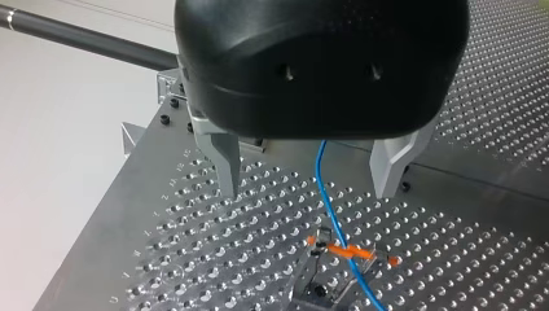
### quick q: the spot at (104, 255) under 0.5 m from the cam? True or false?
True

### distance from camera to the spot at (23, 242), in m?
1.003 m

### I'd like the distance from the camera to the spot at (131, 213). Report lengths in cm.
34.4 cm

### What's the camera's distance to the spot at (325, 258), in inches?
13.9 in

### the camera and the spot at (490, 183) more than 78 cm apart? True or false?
False

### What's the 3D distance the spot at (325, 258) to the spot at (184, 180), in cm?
15.2 cm

